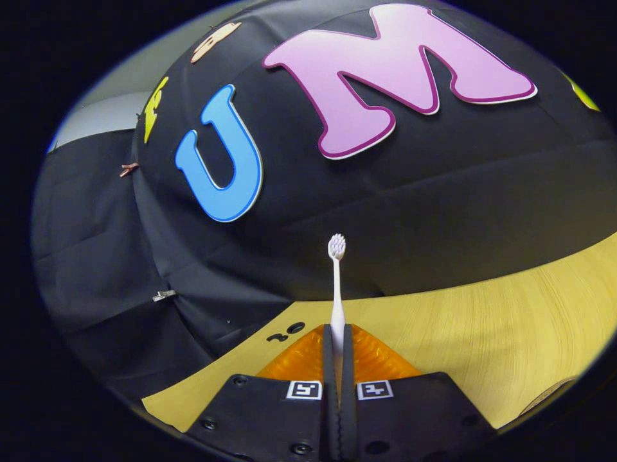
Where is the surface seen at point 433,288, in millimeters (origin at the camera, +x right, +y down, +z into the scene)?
(232, 122, 324)

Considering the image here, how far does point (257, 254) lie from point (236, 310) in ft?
0.987

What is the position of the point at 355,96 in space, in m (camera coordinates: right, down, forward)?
(0.057, -0.209, 0.221)

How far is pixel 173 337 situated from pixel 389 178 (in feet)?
3.277

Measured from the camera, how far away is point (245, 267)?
0.543m

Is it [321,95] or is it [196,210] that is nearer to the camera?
[321,95]

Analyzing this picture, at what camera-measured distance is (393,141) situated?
0.771ft

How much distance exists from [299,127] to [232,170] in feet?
0.573

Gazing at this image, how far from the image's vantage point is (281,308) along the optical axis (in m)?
0.587

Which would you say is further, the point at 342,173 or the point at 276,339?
the point at 276,339

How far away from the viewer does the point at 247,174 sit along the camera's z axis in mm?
371

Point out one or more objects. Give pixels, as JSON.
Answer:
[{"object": "slim white toothbrush", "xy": [336, 282]}]

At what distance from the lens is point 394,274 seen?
352 mm

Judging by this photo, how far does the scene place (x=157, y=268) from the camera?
0.715m

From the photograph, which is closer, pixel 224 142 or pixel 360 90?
pixel 360 90

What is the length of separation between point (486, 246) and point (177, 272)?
3.089 feet

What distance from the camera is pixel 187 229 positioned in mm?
598

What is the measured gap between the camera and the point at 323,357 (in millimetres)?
92
